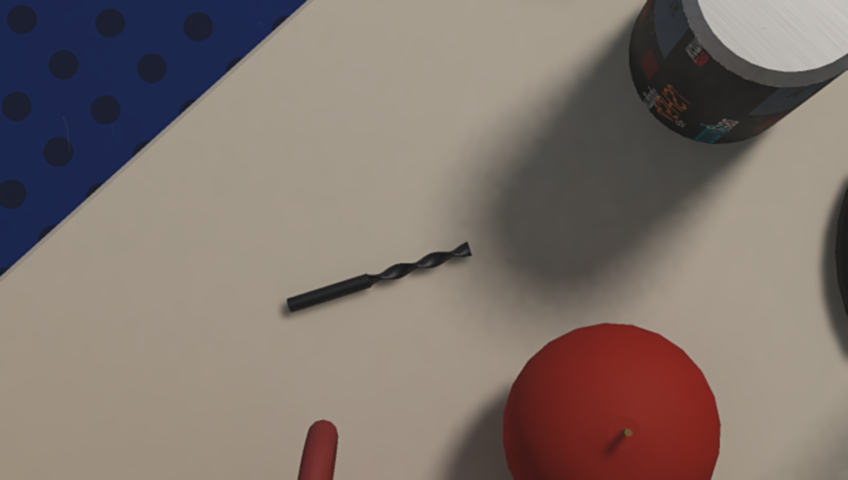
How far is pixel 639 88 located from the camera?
65.3cm

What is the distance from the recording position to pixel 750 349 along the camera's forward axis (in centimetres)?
65.6

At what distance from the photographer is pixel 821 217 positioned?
661 mm

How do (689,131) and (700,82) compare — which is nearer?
(700,82)

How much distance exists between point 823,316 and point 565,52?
5.37 inches

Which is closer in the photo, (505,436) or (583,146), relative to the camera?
(505,436)

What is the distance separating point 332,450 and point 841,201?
222 millimetres

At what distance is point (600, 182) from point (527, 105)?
0.04 metres

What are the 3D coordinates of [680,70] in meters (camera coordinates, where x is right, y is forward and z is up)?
(0.084, 0.586, 0.056)

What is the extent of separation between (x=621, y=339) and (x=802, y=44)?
4.70 inches

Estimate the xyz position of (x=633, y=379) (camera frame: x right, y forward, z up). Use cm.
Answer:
(6.9, 58.8, -4.6)

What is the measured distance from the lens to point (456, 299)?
65.5 centimetres

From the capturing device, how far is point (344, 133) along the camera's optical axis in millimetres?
660

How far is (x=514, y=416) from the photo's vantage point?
1.978 feet

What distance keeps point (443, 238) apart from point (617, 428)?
112mm

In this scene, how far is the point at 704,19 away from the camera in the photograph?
0.54m

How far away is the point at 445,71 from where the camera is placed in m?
0.66

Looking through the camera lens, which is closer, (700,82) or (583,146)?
(700,82)

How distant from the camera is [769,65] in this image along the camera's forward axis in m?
0.54

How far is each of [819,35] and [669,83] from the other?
7.5cm

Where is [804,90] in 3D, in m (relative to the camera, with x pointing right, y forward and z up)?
(0.119, 0.556, 0.047)
